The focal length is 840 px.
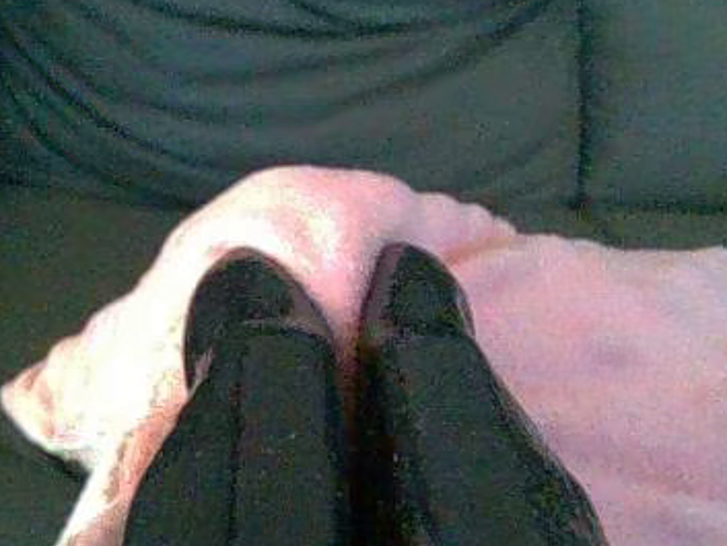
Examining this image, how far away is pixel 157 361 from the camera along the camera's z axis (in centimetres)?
10.9

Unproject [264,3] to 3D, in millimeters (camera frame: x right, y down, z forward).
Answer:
(-72, -196, 596)

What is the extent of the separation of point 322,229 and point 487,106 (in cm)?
62.0

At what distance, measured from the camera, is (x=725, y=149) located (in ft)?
2.557

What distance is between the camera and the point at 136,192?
0.619m

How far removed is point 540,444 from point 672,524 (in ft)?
0.140

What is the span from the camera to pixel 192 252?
0.115 meters

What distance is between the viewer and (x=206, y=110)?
0.604 metres

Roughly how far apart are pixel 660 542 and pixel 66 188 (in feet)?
1.904

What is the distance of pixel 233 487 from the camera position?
0.062 meters

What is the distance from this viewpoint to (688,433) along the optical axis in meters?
0.115

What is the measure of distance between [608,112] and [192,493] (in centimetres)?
75.9

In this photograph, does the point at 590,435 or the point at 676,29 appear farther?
the point at 676,29

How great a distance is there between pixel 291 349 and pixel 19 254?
517 millimetres

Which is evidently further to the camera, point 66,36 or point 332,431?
point 66,36

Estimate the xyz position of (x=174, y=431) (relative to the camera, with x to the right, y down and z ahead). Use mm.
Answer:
(-16, 13, 70)

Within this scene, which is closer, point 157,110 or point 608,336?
point 608,336

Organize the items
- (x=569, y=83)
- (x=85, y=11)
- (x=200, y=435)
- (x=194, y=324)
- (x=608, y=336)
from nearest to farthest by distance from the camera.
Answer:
(x=200, y=435) → (x=194, y=324) → (x=608, y=336) → (x=85, y=11) → (x=569, y=83)

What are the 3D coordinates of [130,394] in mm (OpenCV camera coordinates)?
(-31, 16, 109)

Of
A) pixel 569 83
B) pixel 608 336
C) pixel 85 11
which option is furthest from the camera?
pixel 569 83

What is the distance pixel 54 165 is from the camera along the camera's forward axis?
60.8cm

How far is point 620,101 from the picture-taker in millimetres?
766

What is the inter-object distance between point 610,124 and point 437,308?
0.727 meters
